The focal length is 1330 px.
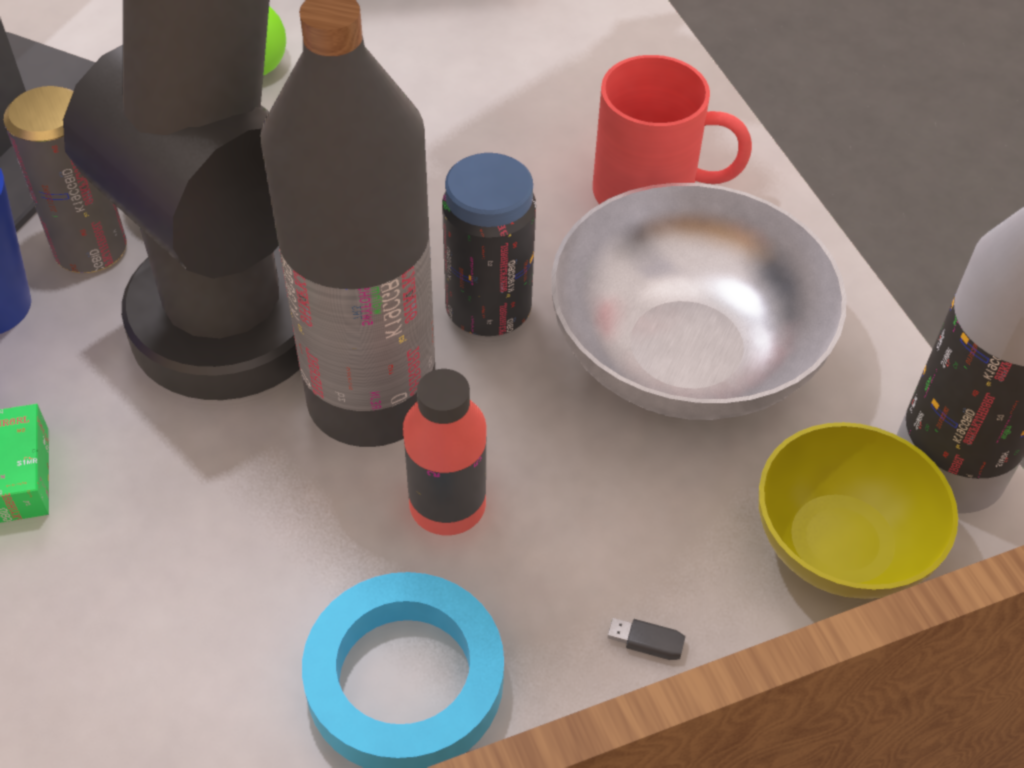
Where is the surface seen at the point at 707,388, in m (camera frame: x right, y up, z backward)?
(0.133, -0.003, -0.904)

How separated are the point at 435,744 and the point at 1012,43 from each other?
219.7 cm

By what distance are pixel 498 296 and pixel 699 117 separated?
0.196 metres

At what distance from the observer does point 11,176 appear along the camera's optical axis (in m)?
1.009

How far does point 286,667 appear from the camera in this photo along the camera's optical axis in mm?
778

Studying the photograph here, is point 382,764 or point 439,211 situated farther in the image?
point 439,211

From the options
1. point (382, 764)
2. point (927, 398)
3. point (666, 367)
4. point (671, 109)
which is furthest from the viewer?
point (671, 109)

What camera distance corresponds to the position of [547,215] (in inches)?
39.69

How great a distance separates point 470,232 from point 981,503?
36.7 centimetres

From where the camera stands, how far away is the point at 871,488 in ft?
2.783

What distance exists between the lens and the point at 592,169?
104.0cm

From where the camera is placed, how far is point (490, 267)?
87.1 centimetres

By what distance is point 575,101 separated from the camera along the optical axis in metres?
1.089

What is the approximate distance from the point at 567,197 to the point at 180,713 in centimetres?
48.1

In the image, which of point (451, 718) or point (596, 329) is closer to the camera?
point (451, 718)

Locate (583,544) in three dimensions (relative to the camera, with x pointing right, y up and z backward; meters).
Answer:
(0.045, -0.100, -0.832)

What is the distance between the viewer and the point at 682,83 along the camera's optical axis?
3.218 ft

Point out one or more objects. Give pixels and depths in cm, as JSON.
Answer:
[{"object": "bowl", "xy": [697, 299], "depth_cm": 95.3}]
